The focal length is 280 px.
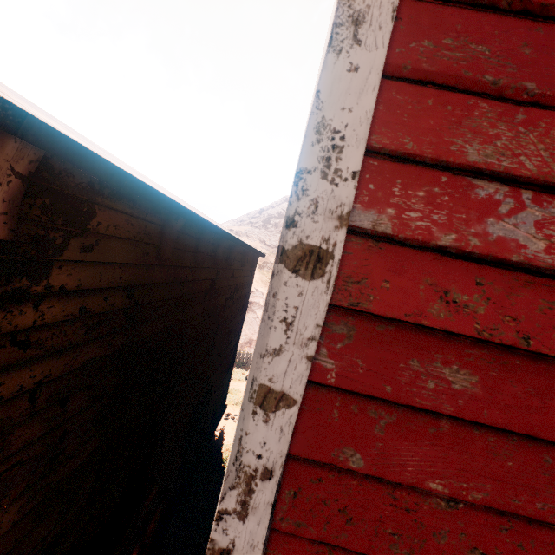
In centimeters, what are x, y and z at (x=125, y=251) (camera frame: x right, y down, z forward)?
(-133, -23, 243)

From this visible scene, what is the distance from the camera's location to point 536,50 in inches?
28.0

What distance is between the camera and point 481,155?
716 mm

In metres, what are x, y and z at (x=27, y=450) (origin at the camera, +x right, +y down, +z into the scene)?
(-1.70, 1.17, 1.88)

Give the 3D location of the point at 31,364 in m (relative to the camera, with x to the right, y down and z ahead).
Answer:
(-1.56, 0.55, 1.76)

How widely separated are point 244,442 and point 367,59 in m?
1.05

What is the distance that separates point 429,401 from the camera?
28.9 inches

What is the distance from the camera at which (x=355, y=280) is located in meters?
0.75

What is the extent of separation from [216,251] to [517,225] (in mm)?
4738

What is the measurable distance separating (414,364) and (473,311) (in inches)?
8.1

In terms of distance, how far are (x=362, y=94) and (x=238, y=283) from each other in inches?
287

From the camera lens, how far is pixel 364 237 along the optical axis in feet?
2.47

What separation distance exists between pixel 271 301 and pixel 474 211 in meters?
0.58

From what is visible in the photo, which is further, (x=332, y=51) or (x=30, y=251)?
(x=30, y=251)

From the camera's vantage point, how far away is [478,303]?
729 millimetres

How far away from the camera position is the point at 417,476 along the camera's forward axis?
0.74 metres

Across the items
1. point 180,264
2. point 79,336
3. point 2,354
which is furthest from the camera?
point 180,264

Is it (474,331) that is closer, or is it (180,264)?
(474,331)

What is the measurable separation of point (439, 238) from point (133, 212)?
7.93 feet

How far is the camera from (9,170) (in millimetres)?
1260

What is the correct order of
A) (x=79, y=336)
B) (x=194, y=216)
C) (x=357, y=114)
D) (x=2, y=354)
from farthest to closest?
(x=194, y=216), (x=79, y=336), (x=2, y=354), (x=357, y=114)

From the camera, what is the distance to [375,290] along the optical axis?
74 centimetres

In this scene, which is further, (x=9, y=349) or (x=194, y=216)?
(x=194, y=216)
